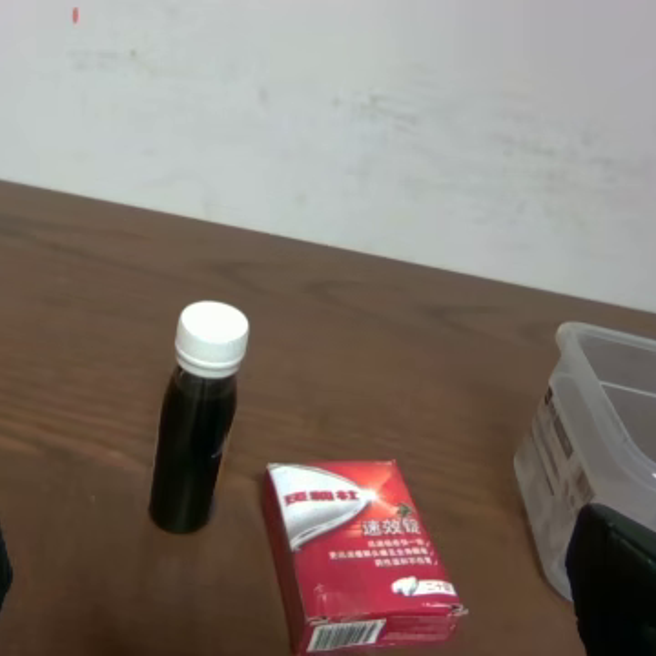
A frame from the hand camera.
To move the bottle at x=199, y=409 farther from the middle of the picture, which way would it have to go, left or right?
Left

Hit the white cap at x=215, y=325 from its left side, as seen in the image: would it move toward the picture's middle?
Yes

